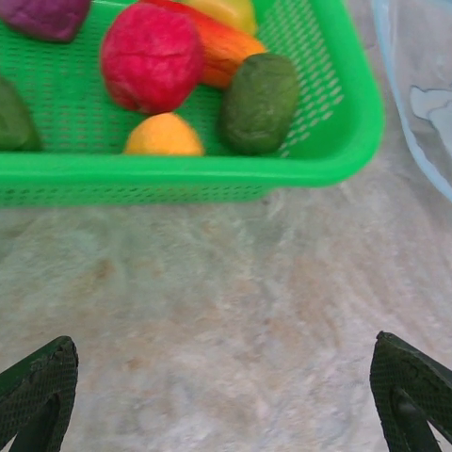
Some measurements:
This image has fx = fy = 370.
State whether the food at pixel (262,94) lies to the right or left of the green basket at pixel (332,140) as seen in the image.

Left

To get to the food, must the red ball move right or left in the picture?

Right

Toward the green basket at pixel (332,140), does the red ball need to move up or down in the image?

Down

Say the robot moves its gripper 100 millimeters forward in the direction it's pointing. Would the fingertips end up short of where they'd be level with the green basket at pixel (332,140)? Yes or no?

Yes

